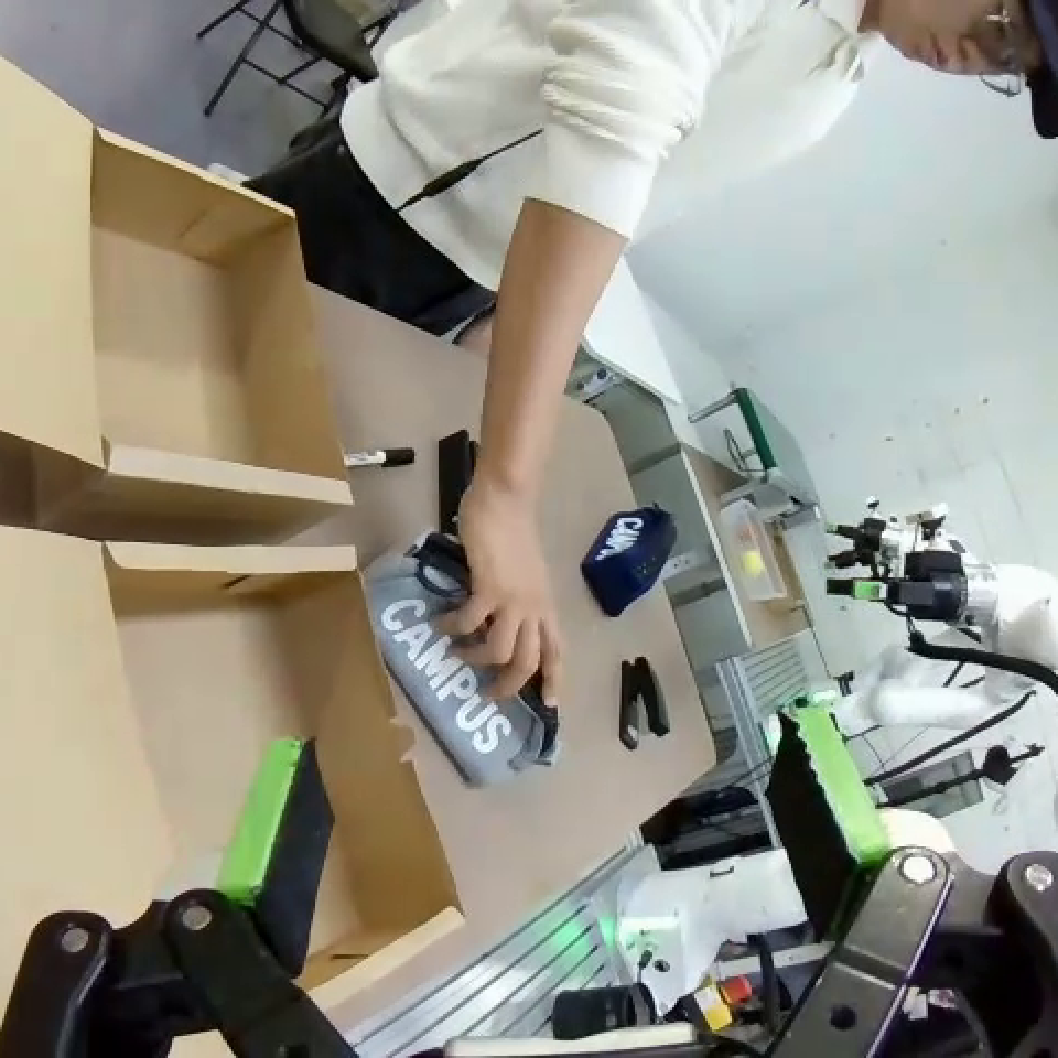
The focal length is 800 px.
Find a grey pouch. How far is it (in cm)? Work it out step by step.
Position in the image: (492, 739)
Endpoints: (394, 556), (517, 770)
Apparent size = sqrt((517 - 394)**2 + (770 - 556)**2) = 247 px
True size ~ 21.0 cm
Distance = focal length * true size / apparent size = 800 * 21.0 / 247 = 68.0 cm
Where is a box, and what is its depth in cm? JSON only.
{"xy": [40, 710], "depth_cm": 27.4}
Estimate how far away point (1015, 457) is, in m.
3.119
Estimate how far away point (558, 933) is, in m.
0.900
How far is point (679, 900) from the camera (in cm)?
98.4
